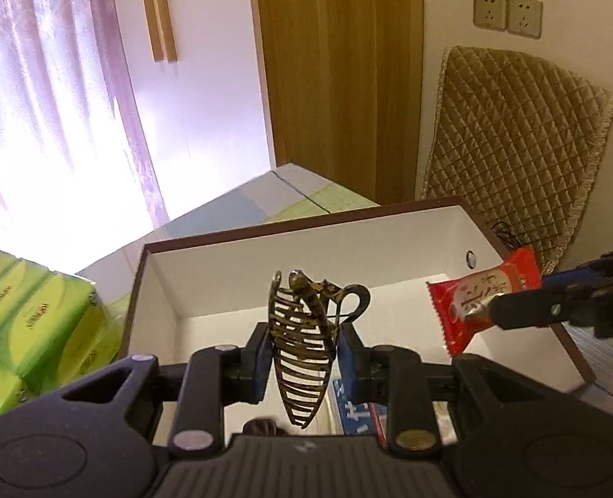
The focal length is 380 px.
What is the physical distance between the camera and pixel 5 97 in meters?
0.876

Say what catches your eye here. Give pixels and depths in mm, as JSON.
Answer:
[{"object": "brown box", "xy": [314, 230], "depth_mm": 383}, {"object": "hair clip", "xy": [306, 348], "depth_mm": 140}]

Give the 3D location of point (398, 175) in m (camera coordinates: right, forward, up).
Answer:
(0.256, 1.027, 0.203)

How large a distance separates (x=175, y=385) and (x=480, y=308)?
0.551 ft

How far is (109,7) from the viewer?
0.956m

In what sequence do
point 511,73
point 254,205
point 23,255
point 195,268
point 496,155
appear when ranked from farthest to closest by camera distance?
point 23,255 → point 496,155 → point 511,73 → point 254,205 → point 195,268

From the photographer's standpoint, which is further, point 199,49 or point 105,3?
point 105,3

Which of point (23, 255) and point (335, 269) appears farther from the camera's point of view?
point (23, 255)

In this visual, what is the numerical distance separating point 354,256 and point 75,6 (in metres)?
1.220

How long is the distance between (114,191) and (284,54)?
3.359ft

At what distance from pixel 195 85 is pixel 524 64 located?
2.429 ft

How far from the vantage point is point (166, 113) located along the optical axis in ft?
3.328

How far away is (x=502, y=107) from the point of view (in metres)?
0.726

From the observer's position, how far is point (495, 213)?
847 mm

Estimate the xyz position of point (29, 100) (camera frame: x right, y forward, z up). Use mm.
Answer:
(-918, 941, 482)

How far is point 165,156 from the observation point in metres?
1.191

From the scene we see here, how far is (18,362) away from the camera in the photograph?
27.1 centimetres

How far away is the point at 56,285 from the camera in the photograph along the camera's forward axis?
0.351 m
